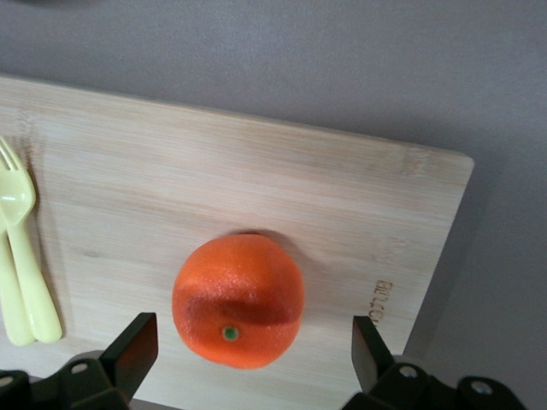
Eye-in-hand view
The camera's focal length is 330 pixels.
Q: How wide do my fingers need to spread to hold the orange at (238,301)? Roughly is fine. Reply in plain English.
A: The orange at (238,301) is roughly 71 millimeters across.
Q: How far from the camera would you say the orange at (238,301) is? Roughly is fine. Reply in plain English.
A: From where the picture was taken, the orange at (238,301) is about 163 millimeters away.
